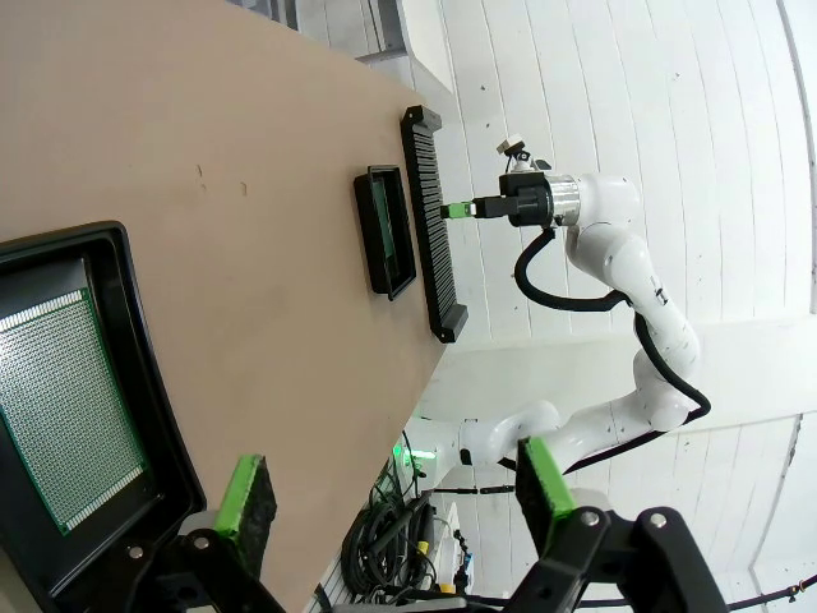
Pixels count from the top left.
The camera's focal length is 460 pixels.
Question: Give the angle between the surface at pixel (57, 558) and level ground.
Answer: around 1 degree

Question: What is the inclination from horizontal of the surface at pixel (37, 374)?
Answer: around 0 degrees

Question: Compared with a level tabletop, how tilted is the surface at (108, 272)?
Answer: around 85 degrees

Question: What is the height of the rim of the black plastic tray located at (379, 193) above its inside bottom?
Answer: around 2.2 cm

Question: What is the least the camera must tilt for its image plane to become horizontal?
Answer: around 73 degrees

